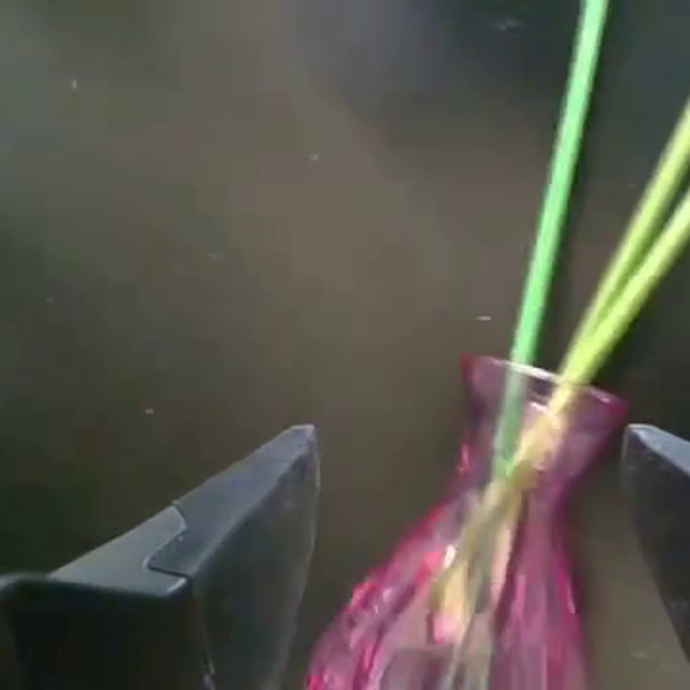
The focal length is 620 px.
What is the distance that the fingertips are from the pink vase at (x=390, y=648)? I need it in inches. Round it. Reply in plain English.
Answer: The pink vase at (x=390, y=648) is located 3 inches from the end effector's fingertips.
